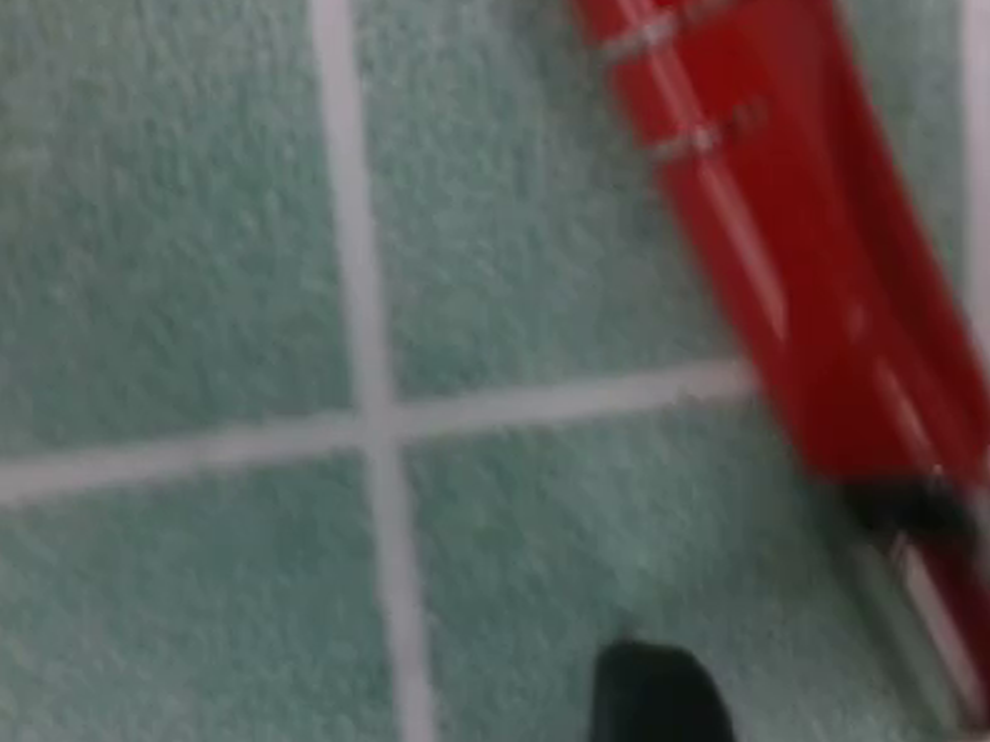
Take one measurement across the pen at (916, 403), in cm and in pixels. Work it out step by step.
Physical size ~ 1.3 cm
Edges: (802, 456), (986, 372)
Size in pixels = sqrt((986 - 802)**2 + (456 - 372)**2) = 202 px
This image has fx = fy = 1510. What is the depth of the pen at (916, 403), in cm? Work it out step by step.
Depth = focal length * physical size / size in pixels = 1510 * 1.3 / 202 = 9.7 cm
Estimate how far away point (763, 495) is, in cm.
11.7
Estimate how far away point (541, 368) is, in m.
0.113
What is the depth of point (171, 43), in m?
0.106
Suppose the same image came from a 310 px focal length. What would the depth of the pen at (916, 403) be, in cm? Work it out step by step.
Depth = focal length * physical size / size in pixels = 310 * 1.3 / 202 = 2.0 cm
